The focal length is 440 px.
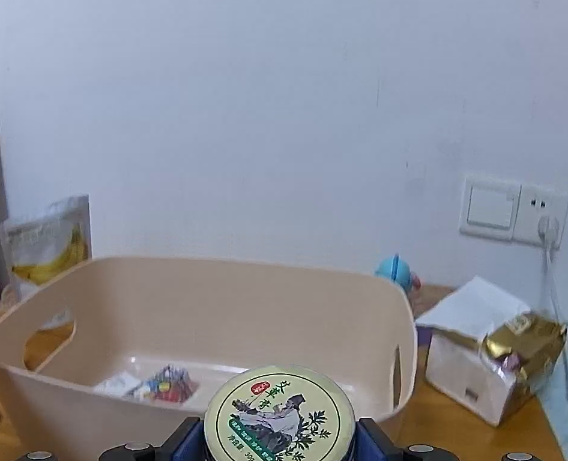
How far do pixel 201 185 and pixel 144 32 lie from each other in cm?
26.3

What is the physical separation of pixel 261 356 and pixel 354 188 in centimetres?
31.8

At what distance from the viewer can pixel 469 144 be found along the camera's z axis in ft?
1.97

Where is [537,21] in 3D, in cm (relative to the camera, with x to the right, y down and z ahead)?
(36.0, -32.7, 53.0)

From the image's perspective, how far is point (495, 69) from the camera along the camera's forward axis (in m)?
0.56

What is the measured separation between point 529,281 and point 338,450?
64.7cm

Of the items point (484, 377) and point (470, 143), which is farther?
point (470, 143)

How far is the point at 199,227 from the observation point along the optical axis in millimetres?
698

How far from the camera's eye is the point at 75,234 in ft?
1.73

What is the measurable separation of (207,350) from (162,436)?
214 millimetres

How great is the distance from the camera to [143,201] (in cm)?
69.9

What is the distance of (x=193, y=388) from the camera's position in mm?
395

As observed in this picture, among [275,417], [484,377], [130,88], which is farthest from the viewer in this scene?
[130,88]

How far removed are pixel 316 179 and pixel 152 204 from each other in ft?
0.86

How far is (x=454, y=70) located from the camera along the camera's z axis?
1.889 ft

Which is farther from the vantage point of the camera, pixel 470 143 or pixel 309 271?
pixel 470 143

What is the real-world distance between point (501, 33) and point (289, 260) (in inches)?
18.67

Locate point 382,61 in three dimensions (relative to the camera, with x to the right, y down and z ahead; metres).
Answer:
(0.134, -0.242, 0.590)

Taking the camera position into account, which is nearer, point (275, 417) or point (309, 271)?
point (275, 417)

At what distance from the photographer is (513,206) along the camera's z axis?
1.998 ft

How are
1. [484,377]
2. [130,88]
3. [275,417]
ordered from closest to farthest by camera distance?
[275,417], [484,377], [130,88]

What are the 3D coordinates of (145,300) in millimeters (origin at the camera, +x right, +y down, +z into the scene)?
(-137, 66, 426)

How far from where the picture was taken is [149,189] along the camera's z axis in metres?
0.69
